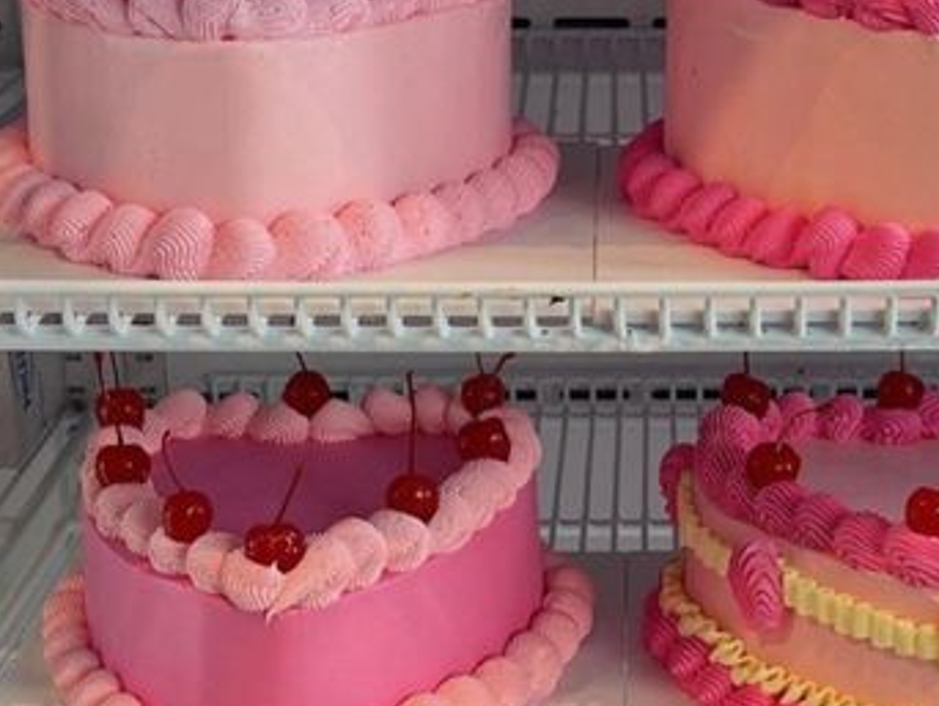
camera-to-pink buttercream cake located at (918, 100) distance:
1.30 m
